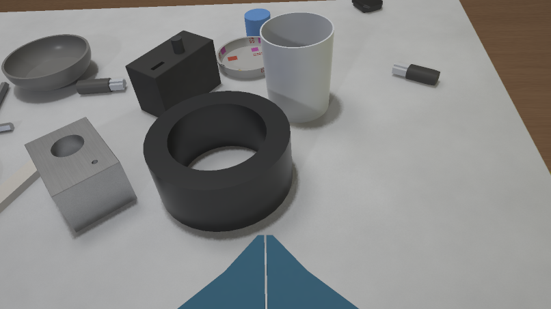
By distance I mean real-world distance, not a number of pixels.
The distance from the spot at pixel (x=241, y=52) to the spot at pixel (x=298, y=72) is 15.5 cm.
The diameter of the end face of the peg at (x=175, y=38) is 1.1 cm.
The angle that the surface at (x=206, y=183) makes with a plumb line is 90 degrees.
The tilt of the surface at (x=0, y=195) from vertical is 90 degrees.
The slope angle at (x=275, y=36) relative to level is 89 degrees.
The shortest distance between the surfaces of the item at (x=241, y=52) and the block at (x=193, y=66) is 1.1 cm.
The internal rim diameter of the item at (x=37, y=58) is 8.9 cm.
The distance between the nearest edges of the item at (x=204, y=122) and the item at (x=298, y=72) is 2.8 cm.
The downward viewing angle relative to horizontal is 44 degrees.
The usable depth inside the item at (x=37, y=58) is 2.3 cm.
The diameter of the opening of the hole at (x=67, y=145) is 2.6 cm.
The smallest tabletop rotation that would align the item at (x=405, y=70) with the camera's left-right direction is 33 degrees.
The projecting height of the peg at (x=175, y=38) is 1.4 cm.
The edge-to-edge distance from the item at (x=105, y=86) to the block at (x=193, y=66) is 4.0 cm.
